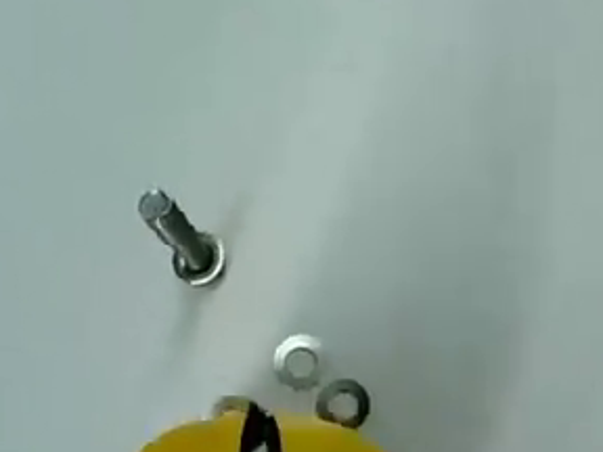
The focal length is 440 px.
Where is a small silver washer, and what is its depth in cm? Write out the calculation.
Location: (296, 363)
Edge pixels: (297, 335), (297, 388)
Apparent size = 388 - 335 = 53 px
Actual size ≈ 2.0 cm
Depth = focal length * actual size / apparent size = 440 * 2.0 / 53 = 16.6 cm
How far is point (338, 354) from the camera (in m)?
0.155
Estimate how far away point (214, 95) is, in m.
0.197
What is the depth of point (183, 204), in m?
0.181
